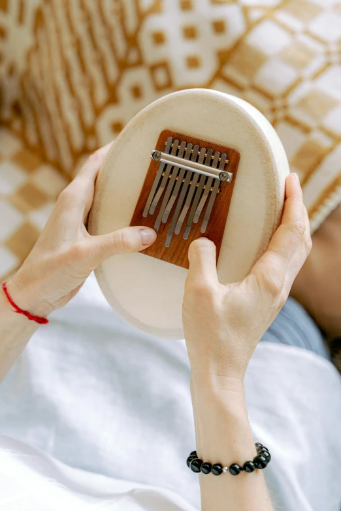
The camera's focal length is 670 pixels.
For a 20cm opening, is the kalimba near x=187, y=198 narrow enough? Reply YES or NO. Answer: YES
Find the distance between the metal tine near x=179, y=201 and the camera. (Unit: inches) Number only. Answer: 21.9
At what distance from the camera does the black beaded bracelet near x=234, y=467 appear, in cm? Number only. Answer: 47.5
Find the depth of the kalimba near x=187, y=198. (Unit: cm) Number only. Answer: 55.3
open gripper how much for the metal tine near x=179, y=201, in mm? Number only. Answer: 5
